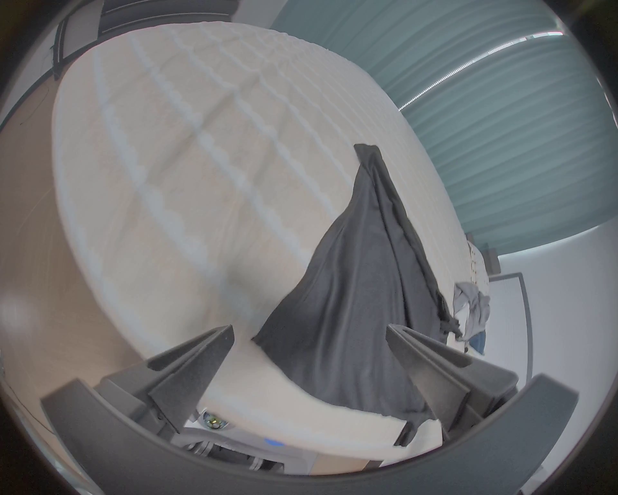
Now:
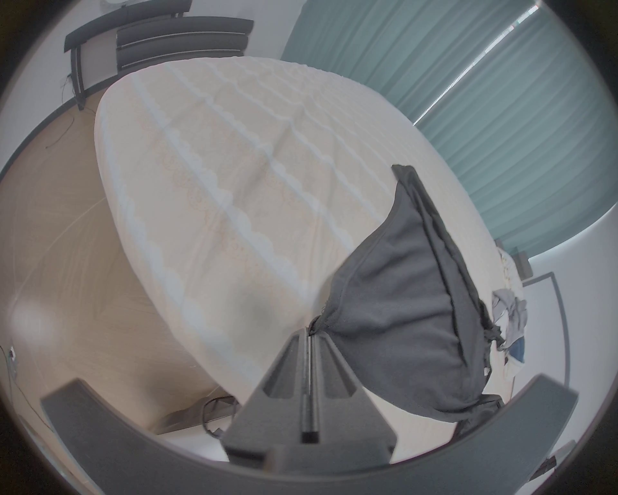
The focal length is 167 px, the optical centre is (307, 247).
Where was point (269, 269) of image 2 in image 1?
[176, 249]
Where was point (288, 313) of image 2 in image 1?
[193, 295]
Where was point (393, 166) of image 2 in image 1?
[356, 145]
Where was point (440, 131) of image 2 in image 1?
[426, 120]
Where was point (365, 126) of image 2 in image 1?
[333, 99]
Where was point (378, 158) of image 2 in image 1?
[338, 135]
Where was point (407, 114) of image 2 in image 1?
[394, 98]
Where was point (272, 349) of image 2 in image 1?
[176, 330]
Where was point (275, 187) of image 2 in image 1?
[197, 160]
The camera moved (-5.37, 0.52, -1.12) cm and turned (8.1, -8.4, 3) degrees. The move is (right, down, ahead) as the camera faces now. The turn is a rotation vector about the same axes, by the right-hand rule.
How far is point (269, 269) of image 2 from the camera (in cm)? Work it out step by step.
In image 1: (176, 249)
Lens distortion: too large to triangulate
Depth ≈ 13.3 cm
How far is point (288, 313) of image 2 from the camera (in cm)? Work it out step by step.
In image 1: (193, 295)
Lens distortion: too large to triangulate
Depth ≈ 12.5 cm
